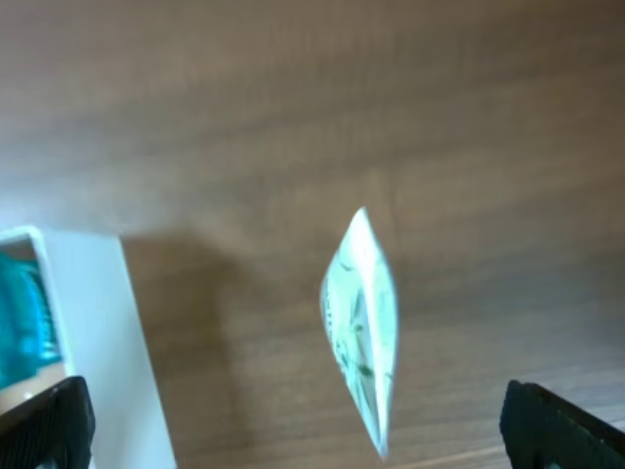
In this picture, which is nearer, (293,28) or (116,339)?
(116,339)

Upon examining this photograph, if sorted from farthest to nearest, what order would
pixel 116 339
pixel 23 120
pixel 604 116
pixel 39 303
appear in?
pixel 23 120 → pixel 604 116 → pixel 116 339 → pixel 39 303

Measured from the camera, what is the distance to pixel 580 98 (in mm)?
355

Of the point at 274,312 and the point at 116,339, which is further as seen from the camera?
the point at 274,312

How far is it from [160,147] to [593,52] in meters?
0.34

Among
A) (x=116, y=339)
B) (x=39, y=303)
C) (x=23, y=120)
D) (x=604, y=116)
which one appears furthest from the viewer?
(x=23, y=120)

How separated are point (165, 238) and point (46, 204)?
0.10m

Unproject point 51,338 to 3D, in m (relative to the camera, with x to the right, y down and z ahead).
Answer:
(-0.147, 0.059, 0.262)

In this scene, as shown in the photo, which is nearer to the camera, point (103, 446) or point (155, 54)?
point (103, 446)

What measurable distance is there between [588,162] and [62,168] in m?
0.41

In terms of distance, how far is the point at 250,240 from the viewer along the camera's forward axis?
0.36 meters

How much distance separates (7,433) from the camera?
67mm

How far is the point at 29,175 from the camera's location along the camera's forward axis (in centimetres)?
37.8

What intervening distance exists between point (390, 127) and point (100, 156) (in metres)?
0.23

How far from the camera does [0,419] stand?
0.07m

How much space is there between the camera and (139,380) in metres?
0.34

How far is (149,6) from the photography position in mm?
382

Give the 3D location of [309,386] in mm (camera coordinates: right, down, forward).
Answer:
(-2, 114, 353)

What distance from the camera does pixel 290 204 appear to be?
1.191ft

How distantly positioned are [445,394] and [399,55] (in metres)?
0.26

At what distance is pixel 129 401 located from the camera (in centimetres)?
31.7

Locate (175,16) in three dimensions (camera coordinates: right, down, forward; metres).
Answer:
(-0.113, -0.179, 0.380)

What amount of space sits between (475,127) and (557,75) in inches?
2.95
